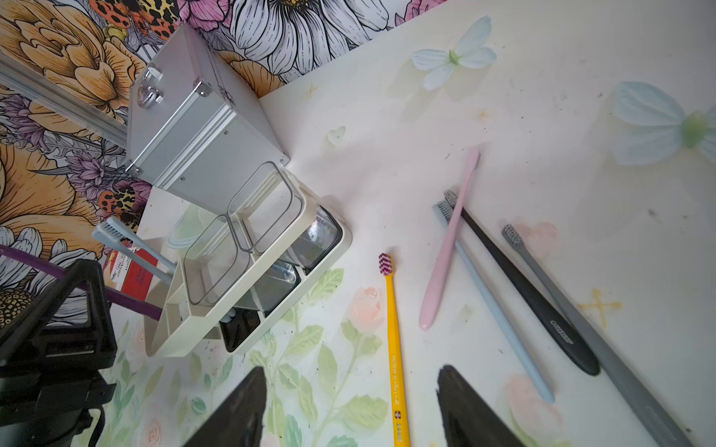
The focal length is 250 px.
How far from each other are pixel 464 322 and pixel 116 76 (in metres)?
0.79

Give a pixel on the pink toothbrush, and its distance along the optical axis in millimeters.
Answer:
(446, 251), 259 millimeters

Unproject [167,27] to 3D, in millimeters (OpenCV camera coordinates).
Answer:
(-329, -344, 449)

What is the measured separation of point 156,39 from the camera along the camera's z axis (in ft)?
1.54

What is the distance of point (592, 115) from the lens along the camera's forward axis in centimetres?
24.4

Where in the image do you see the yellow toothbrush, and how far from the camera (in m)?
[393, 329], 0.261 m

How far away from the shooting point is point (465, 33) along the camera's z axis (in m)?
0.35

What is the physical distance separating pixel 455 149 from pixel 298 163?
248mm

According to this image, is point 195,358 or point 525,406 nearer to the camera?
point 525,406

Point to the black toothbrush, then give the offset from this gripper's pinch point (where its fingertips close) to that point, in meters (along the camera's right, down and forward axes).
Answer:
[534,302], offset (0.156, 0.004, 0.118)

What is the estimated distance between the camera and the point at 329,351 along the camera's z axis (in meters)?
0.29

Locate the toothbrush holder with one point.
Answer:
(185, 332)

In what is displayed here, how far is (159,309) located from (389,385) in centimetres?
26.4

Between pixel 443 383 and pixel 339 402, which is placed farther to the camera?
pixel 339 402

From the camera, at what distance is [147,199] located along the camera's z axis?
729 millimetres

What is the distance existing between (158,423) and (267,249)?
363mm

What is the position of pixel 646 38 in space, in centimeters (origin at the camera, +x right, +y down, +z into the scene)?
(28.6, -17.6, 24.3)

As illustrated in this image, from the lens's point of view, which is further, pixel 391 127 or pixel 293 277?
pixel 391 127

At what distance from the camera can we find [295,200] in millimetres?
251

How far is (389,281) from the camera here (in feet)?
0.92

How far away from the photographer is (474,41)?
33.5 centimetres

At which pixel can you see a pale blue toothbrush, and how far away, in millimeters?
[144,262], 273 millimeters
